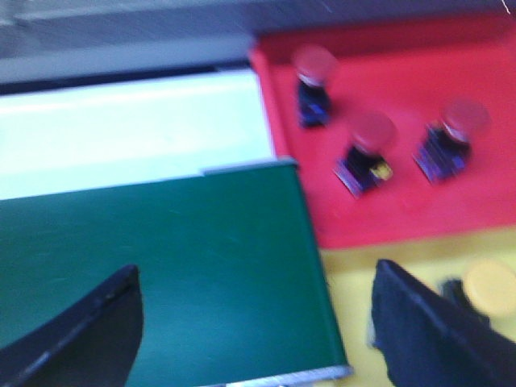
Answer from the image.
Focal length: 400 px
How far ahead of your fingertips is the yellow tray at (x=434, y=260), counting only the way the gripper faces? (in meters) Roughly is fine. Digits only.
0.21
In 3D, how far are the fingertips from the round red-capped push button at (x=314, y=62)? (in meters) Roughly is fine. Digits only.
0.29
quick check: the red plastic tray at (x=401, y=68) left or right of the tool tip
right
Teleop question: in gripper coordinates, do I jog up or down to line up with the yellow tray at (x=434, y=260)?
down
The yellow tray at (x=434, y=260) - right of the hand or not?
Yes
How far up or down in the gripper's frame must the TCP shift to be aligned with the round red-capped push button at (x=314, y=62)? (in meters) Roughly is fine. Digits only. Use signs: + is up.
0.05
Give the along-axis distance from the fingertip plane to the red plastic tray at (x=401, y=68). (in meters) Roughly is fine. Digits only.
0.39
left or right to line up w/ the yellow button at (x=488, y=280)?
right
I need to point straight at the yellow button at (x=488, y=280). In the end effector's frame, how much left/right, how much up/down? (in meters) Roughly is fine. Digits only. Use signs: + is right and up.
[0.15, -0.08]
